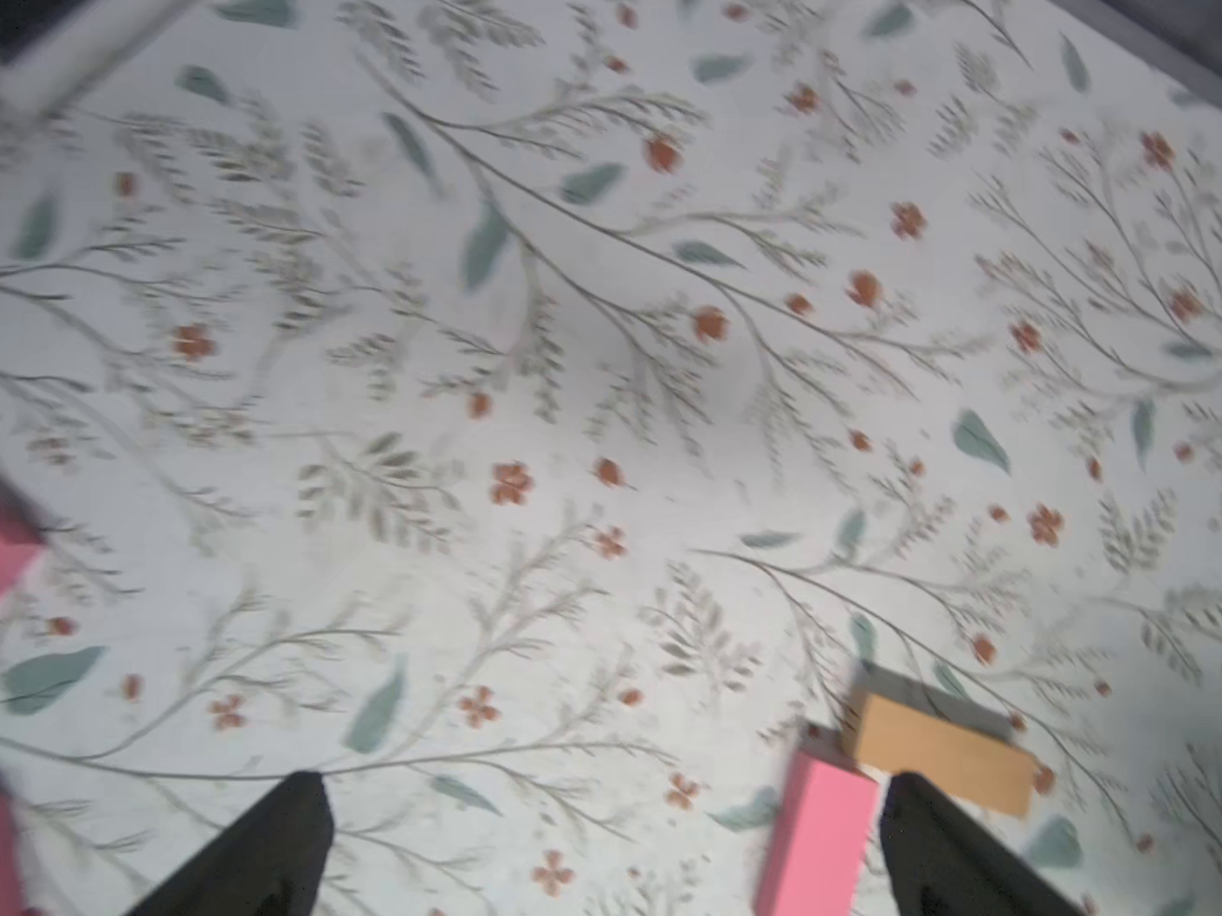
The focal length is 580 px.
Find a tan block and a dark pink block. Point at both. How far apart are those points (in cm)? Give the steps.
Tan block: at (980, 769), depth ≈ 22.6 cm
Dark pink block: at (824, 823), depth ≈ 21.4 cm
Difference across the image ≈ 6.6 cm
Depth difference = 22.6 - 21.4 = 1.2 cm
Distance = sqrt(difference across the image^2 + depth difference^2) = sqrt(6.6^2 + 1.2^2) = 6.7 cm
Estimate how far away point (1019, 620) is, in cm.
25.0
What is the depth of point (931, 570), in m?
0.248
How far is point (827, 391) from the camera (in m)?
0.251
